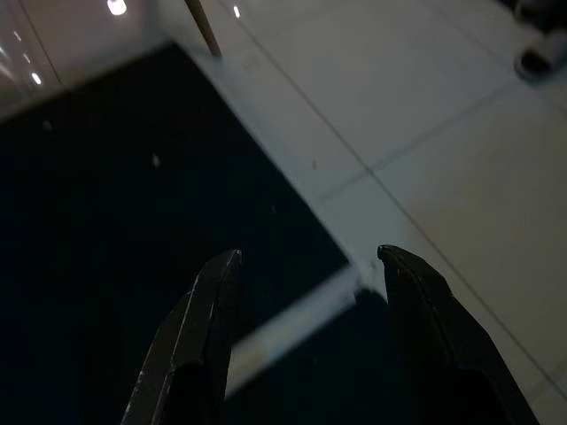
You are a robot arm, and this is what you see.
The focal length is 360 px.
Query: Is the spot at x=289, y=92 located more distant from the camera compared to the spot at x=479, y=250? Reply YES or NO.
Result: YES
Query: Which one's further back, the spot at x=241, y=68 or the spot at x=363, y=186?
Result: The spot at x=241, y=68
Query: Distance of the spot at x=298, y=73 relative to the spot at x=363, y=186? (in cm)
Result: 41.0 cm
